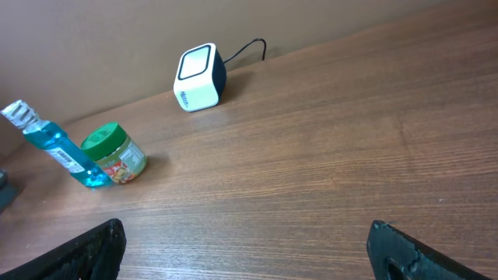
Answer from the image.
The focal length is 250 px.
Q1. Which way should the end effector shift to line up with the small bottle seen at <43, 133>, left or right?
A1. Left, no doubt.

Q2. Give the along-axis distance from the fingertip plane to the small bottle seen at <43, 133>.
A2. I'd say 27.1 centimetres.

